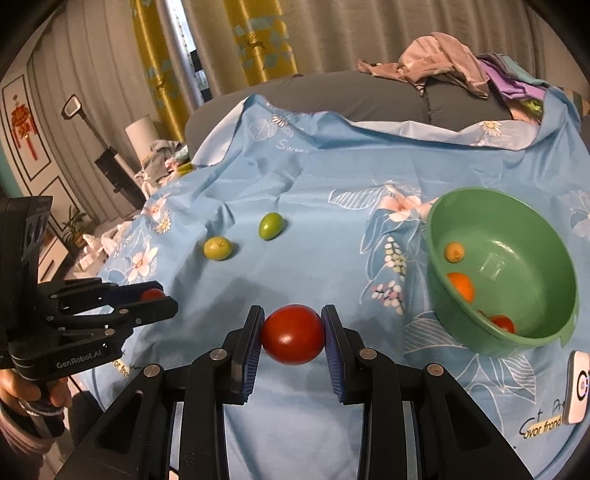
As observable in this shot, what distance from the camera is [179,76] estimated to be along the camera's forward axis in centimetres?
74.4

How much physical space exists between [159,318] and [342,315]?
176 millimetres

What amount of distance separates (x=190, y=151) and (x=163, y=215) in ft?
1.14

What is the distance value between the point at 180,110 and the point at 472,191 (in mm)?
1297

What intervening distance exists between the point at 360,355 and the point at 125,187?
5.126 feet

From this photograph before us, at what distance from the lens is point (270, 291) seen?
0.28 metres

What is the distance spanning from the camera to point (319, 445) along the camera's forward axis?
0.459ft

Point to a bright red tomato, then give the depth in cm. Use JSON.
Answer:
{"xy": [292, 334], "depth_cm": 9.7}

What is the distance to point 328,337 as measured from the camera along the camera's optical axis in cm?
9.8

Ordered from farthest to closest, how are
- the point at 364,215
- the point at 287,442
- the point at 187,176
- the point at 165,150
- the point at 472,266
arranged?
the point at 165,150
the point at 187,176
the point at 364,215
the point at 472,266
the point at 287,442

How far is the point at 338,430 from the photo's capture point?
14.5 cm

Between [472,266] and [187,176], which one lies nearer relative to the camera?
[472,266]

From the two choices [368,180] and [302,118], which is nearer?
[368,180]

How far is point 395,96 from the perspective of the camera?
0.44 metres

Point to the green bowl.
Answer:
(545, 280)

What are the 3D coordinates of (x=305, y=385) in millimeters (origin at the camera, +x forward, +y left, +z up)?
(162, -10, -107)

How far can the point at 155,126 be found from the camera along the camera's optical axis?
97.7 cm

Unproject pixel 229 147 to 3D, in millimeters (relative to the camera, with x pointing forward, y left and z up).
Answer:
(626, 198, 324)

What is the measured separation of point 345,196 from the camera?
331mm
